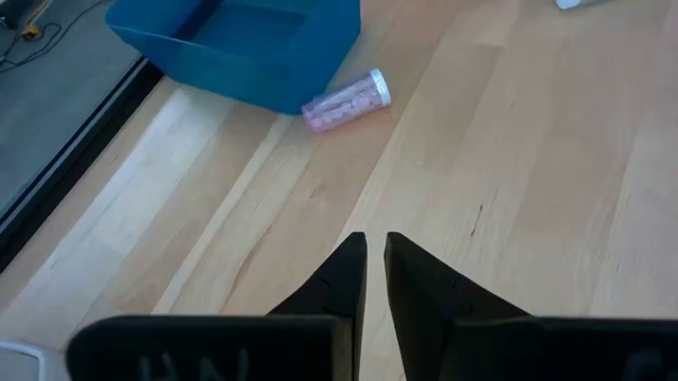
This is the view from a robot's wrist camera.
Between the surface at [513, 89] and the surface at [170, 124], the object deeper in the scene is the surface at [170, 124].
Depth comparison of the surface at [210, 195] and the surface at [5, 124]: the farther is the surface at [5, 124].
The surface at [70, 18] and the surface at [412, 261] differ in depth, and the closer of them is the surface at [412, 261].
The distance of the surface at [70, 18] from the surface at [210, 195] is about 108.5 inches.
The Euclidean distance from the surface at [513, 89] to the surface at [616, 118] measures 2.5 inches.
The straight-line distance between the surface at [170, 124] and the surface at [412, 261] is 11.3 inches.
